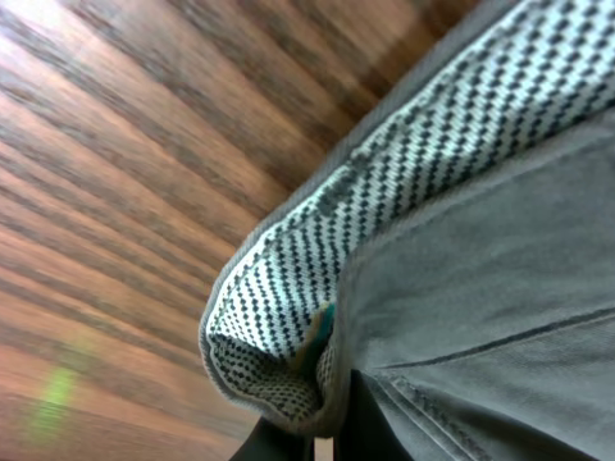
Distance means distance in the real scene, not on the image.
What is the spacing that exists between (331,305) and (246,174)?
30 mm

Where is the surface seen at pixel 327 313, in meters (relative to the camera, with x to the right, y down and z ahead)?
(0.004, 0.015, 0.077)

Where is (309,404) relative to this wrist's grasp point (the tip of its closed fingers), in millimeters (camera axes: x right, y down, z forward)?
(-3, -4, -23)

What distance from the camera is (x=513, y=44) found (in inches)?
1.74

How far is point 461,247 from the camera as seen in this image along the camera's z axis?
66 millimetres

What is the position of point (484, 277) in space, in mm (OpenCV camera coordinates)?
(31, 8, 71)

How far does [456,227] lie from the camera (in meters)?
0.06

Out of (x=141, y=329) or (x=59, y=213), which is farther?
(x=141, y=329)

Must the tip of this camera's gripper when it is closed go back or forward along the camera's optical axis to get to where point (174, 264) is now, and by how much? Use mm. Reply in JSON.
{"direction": "back", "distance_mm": 23}

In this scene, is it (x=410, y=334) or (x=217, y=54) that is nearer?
(x=217, y=54)

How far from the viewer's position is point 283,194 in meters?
0.06

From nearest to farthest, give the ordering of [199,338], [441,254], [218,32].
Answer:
[218,32] < [441,254] < [199,338]

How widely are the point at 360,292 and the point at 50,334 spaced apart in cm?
6.6

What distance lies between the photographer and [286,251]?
0.07 m

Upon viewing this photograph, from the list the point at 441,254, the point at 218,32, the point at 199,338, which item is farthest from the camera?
the point at 199,338

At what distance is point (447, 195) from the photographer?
0.194ft

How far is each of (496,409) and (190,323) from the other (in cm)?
7.9

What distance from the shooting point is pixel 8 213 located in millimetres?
65

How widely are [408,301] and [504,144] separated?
34 mm

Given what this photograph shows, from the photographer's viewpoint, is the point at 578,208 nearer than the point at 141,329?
Yes

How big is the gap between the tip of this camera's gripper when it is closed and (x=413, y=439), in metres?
0.04

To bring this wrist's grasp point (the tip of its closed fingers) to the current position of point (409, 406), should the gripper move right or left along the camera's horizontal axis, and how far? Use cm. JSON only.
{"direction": "right", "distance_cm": 2.2}

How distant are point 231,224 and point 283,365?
3.7 centimetres

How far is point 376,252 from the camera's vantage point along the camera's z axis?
6.7cm

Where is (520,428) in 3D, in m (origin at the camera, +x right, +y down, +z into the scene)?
(0.059, 0.055, 0.112)

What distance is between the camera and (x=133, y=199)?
0.06m
